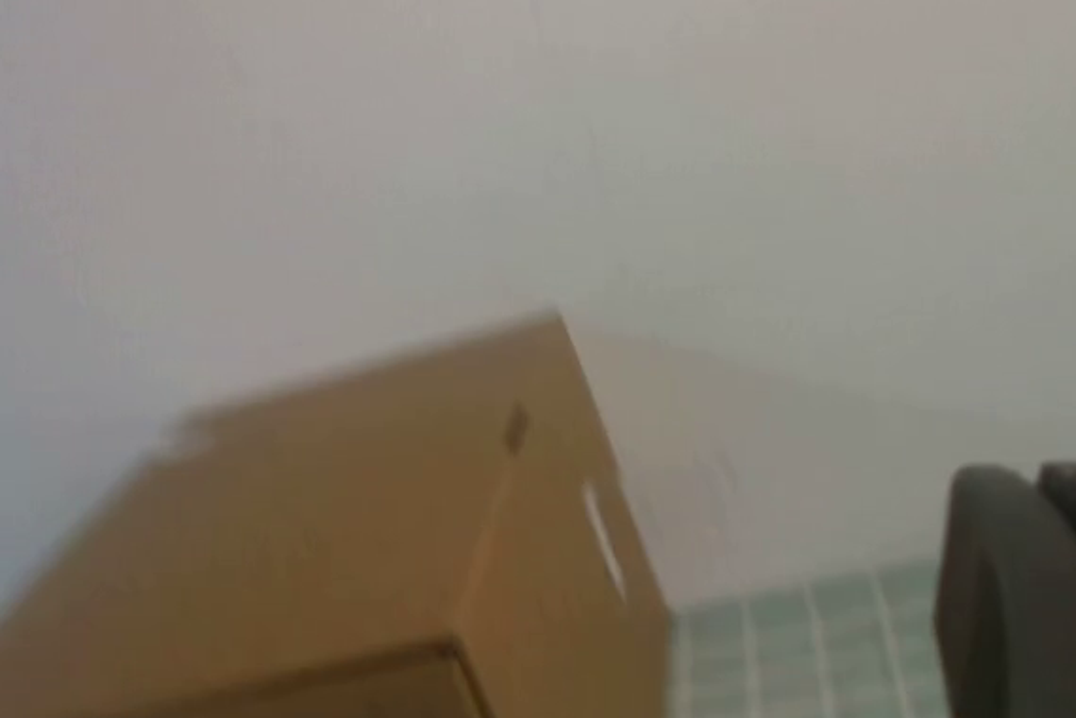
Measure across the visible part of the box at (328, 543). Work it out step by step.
Physical size ~ 35.4 cm
Endpoints: (72, 543), (638, 543)
Size in the image = 638 - 72 = 566 px
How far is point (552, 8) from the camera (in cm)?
66.3
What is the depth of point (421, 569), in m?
0.504
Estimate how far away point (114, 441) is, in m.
0.810
